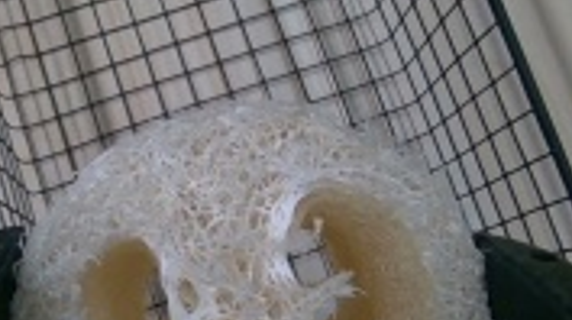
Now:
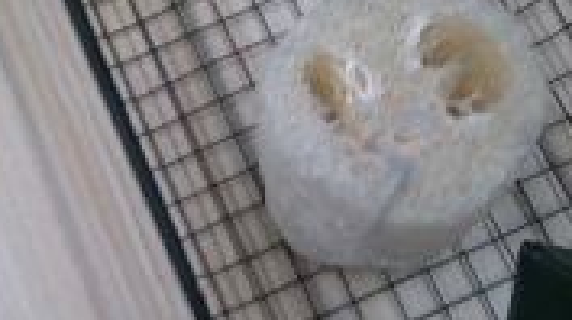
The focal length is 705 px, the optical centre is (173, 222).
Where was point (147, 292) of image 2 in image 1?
out of view
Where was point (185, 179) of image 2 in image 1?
hidden
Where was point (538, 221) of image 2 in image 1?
out of view
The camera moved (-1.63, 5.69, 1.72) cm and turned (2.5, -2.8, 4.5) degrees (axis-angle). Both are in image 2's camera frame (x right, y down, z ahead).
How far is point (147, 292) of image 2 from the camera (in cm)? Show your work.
Same point in image 1: out of view, so can't triangulate
Depth by eye ≈ 22.9 cm
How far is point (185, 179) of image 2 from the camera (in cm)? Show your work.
Same point in image 1: hidden, so can't triangulate
Depth by eye ≈ 23.5 cm
